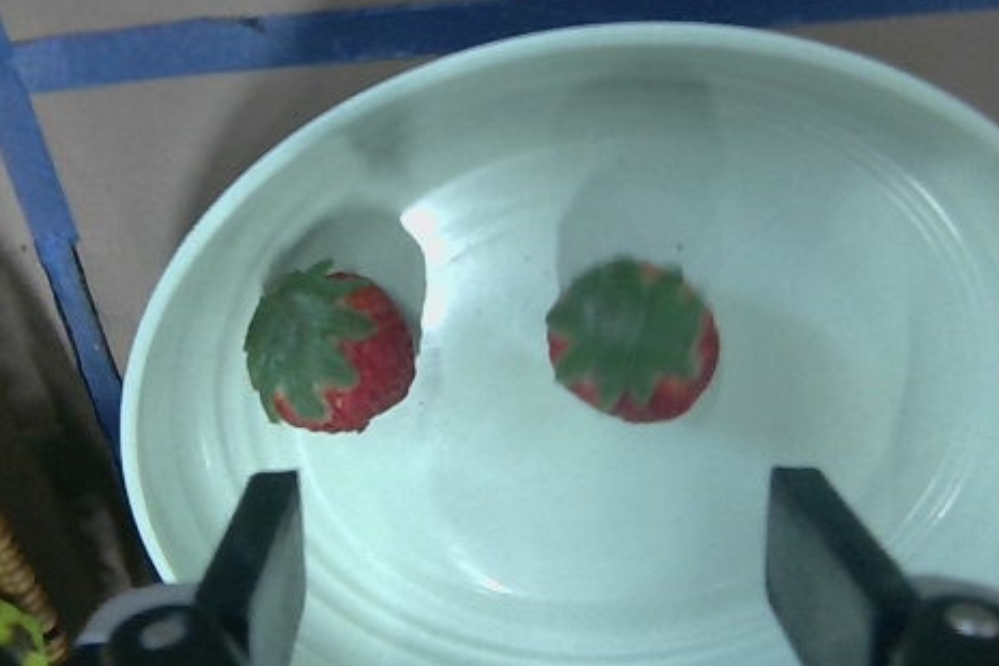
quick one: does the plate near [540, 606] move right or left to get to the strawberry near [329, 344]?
left
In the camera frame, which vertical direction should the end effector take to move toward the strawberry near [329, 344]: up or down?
up
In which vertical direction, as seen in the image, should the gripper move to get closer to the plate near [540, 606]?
down
